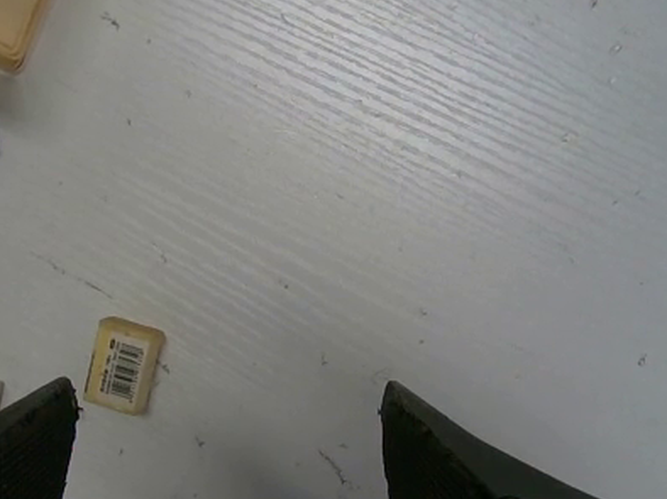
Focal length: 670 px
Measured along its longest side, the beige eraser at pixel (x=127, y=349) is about 0.033 m.
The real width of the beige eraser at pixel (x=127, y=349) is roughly 0.023 m.
